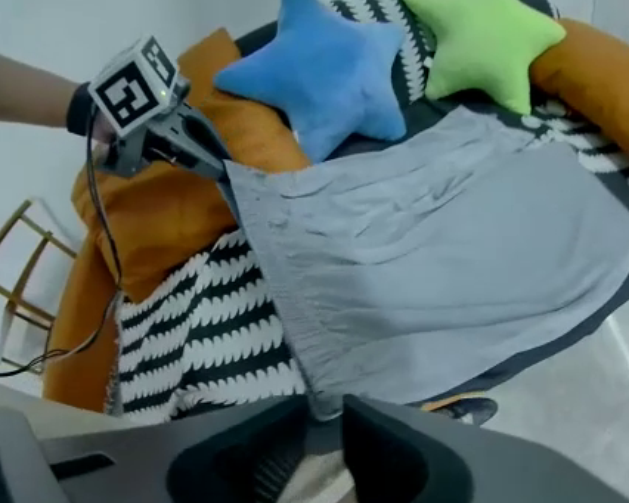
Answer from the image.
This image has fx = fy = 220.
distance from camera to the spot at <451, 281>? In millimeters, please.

approx. 224 mm

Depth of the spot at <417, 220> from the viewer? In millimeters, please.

approx. 278 mm

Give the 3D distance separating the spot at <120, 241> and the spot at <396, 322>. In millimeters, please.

approx. 510 mm

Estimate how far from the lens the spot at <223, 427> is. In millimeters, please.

approx. 67 mm

